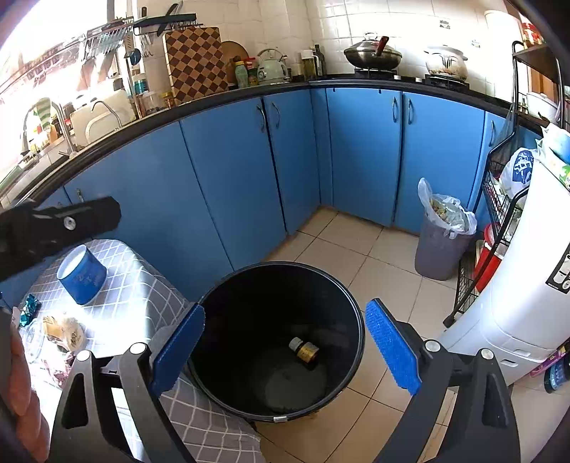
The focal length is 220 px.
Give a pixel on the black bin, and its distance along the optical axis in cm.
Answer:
(358, 333), 22.7 cm

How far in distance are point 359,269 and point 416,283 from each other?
27.9 centimetres

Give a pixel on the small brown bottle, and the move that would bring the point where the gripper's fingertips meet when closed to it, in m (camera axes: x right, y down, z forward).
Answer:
(306, 351), offset (0.042, 0.184, 0.273)

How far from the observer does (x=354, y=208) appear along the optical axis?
1.193 metres

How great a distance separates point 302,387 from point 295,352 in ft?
0.254

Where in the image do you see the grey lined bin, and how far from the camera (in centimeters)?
(444, 245), 69.8 centimeters

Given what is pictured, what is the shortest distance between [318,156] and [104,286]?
1.127 metres

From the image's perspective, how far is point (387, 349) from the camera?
80 millimetres

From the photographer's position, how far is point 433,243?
73.6 centimetres

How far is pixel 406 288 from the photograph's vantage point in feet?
2.738

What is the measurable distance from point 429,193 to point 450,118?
0.346 meters

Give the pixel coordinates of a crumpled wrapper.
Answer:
(66,333)

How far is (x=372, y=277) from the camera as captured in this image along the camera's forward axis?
0.915 meters

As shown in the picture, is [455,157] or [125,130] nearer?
[125,130]

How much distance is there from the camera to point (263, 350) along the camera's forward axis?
0.422 meters

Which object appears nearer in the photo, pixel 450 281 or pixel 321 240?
pixel 450 281

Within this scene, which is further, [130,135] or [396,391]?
[396,391]

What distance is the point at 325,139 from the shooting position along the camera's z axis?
102.6 centimetres

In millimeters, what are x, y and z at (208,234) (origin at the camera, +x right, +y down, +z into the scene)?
(-268, -28, 736)

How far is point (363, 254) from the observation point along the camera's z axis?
40.49 inches

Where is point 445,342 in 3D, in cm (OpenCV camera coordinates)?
(53.3, 33.2, 52.6)
